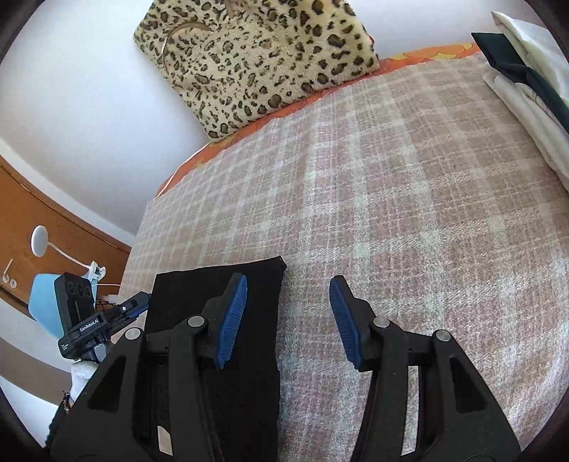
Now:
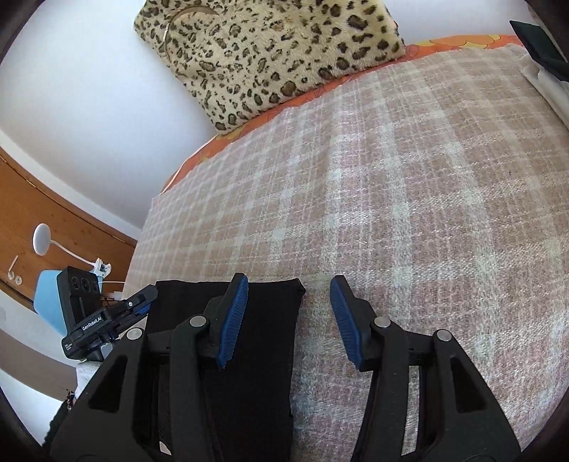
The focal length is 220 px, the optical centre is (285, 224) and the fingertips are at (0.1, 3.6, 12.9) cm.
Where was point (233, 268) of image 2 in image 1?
[228, 256]
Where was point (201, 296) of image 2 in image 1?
[201, 283]
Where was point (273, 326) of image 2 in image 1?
[261, 295]
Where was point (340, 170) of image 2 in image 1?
[315, 172]
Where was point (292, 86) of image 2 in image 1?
[278, 99]
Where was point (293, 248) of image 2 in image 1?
[277, 235]
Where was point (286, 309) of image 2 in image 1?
[272, 283]
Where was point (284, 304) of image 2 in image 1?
[270, 278]
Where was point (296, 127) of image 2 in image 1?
[281, 136]
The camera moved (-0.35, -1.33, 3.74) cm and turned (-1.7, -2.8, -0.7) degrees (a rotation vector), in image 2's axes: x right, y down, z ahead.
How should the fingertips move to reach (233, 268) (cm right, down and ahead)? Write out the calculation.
Match in image 1: (228, 256)
Lens distortion: small
With the camera's turn undone = (228, 256) rotated by (1.7, 2.8, 0.7) degrees = (239, 248)
Disparity in y = 248 - 268 = -20 px
Pixels from centre = 248 - 224 = 24 px
Depth = (focal length × move down - pixels from centre × move ahead) / disparity = (220 × (-1.33) - 24 × 3.74) / (-20) = (-292.6 - 89.76) / (-20) = -382.36 / (-20) = 19.1 cm
Right of the camera ≈ -4.7 cm
Down from the camera ≈ 4.0 cm
Offset = (right, down, depth) - fingertips = (-4.7, 4.0, 19.1) - (0.1, 3.6, 12.9) = (-4.8, 0.4, 6.2) cm
Would the fingertips close on that exact spot? no
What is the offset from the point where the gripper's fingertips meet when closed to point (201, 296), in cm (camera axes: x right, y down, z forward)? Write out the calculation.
Match in image 1: (201, 283)
Lens distortion: too large to triangulate
Depth by eye ≈ 18.0 cm
Right of the camera ≈ -7.6 cm
Down from the camera ≈ 6.6 cm
Offset = (right, down, depth) - fingertips = (-7.6, 6.6, 18.0) - (0.1, 3.6, 12.9) = (-7.7, 3.0, 5.1) cm
Would the fingertips close on that exact spot? no
